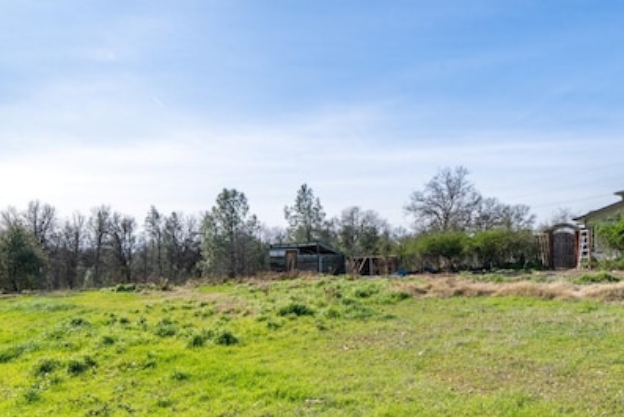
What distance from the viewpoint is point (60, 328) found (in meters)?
11.2

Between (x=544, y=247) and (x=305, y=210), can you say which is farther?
(x=305, y=210)

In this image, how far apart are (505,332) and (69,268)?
4867cm

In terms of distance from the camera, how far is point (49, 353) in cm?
845

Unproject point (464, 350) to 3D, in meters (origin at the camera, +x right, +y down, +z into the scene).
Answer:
(2.46, 2.29, 6.66)

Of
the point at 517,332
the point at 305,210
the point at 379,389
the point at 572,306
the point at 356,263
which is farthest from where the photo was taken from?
the point at 305,210

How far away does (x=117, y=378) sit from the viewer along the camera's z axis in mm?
6487

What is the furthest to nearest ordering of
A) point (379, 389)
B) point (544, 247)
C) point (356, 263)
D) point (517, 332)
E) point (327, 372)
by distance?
point (356, 263) > point (544, 247) > point (517, 332) > point (327, 372) > point (379, 389)

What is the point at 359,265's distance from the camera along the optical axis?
3188 cm

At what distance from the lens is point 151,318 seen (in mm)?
13052

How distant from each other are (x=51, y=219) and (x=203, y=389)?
5019 centimetres

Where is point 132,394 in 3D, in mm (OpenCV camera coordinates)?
(-2420, 2520, 5650)

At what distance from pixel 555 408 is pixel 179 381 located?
484cm

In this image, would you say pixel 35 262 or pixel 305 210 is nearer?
pixel 35 262

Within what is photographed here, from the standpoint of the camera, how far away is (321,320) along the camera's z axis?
33.8ft

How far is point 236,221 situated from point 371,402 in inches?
1436

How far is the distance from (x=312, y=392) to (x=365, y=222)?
39.2m

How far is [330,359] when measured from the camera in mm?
6752

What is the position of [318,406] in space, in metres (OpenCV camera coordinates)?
(0.07, 2.25, 4.65)

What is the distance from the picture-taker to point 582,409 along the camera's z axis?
4.00 m

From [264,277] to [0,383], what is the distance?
22568mm

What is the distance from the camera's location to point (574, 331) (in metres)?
7.44

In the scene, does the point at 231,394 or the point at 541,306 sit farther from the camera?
the point at 541,306
